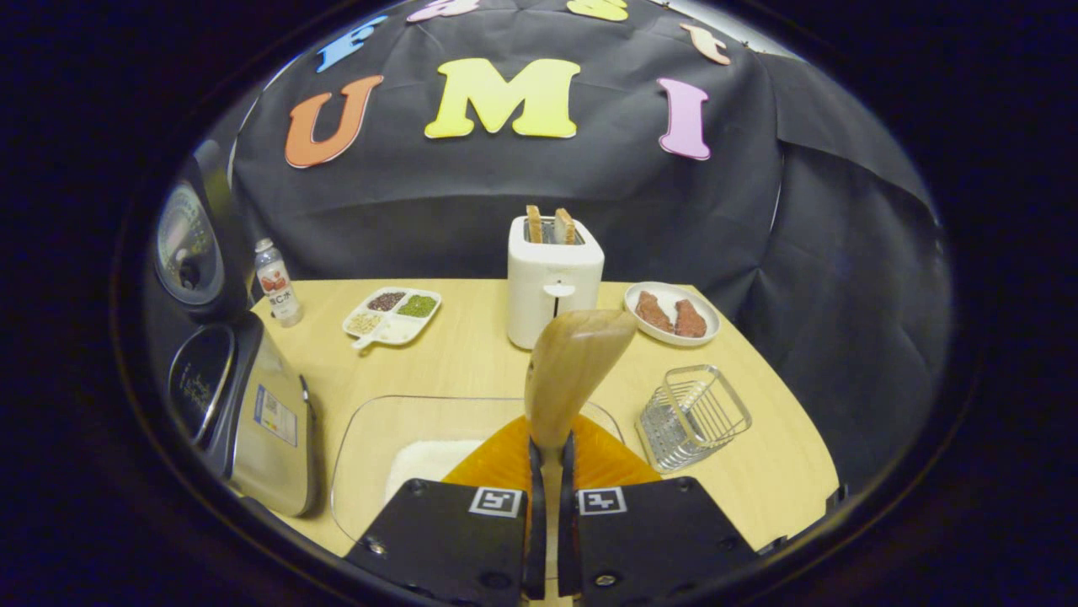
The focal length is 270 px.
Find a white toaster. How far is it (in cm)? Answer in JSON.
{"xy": [556, 271], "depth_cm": 32.0}
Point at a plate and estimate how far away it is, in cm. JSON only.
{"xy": [668, 293], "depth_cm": 55.6}
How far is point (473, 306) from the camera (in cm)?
49.3
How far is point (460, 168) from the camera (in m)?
0.53
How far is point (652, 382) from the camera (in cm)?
35.8
